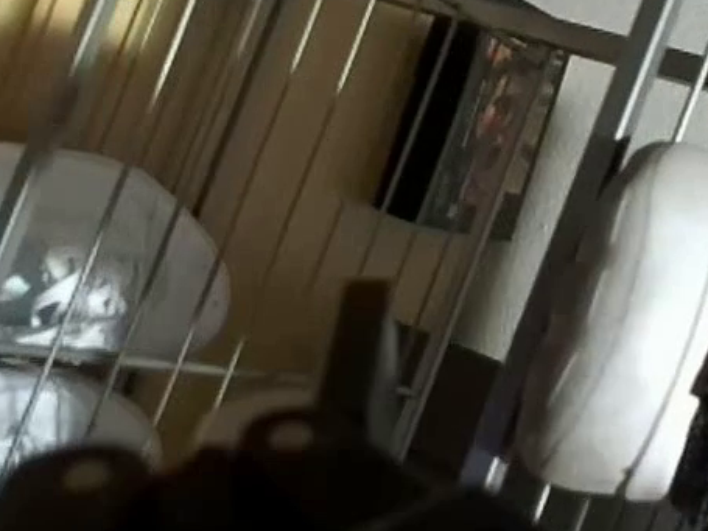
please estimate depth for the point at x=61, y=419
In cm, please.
62.9 centimeters.
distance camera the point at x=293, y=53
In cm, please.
Depth: 78.9 centimeters.
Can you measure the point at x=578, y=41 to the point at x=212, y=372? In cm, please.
Roughly 32.6 centimeters in a straight line.
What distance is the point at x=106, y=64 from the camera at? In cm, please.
Its depth is about 68.4 centimeters.
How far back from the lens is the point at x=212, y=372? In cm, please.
78.4 centimeters or so.
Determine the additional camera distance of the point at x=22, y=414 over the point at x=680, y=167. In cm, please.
About 35.6 centimeters further away.
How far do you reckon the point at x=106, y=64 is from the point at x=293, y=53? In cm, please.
14.9 centimeters or so.
